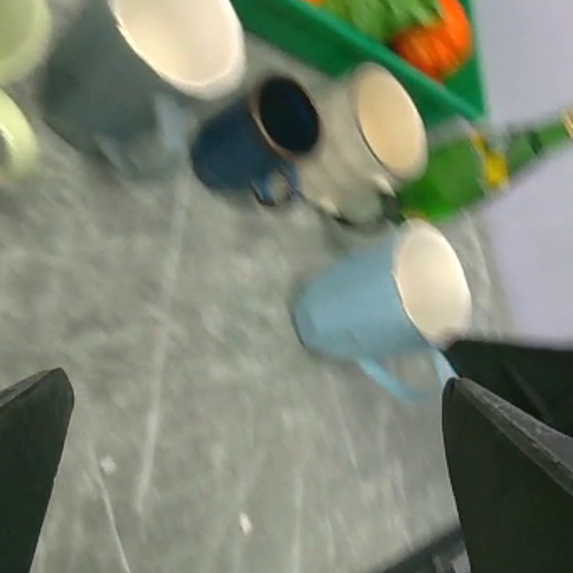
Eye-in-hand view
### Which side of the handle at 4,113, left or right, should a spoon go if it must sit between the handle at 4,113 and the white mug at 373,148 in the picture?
right

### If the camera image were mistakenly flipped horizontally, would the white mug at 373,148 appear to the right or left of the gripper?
left

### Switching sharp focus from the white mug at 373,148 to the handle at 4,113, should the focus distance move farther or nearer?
nearer

